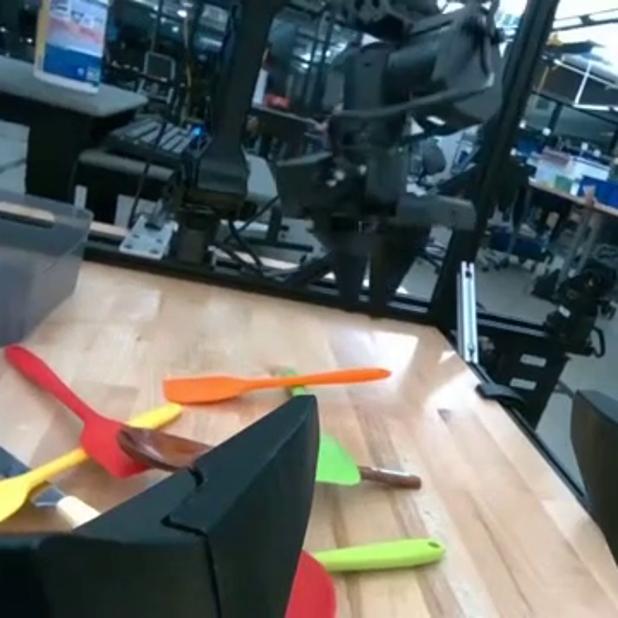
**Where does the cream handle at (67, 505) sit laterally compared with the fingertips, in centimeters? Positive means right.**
-18.6

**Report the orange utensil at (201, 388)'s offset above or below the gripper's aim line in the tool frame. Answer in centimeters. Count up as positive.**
-16.1

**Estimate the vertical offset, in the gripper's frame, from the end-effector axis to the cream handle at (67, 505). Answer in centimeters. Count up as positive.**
-14.4

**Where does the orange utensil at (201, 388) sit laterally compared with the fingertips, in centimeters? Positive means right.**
-17.0

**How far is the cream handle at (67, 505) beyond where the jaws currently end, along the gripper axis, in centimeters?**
14.8

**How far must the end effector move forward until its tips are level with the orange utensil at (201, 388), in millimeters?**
318

